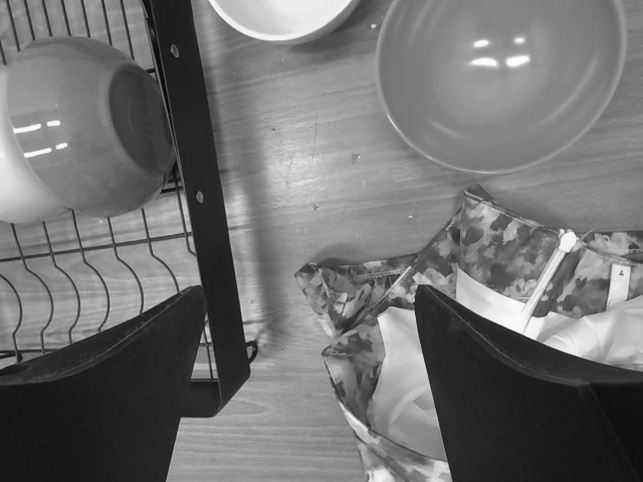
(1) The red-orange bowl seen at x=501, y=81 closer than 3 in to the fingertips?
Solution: No
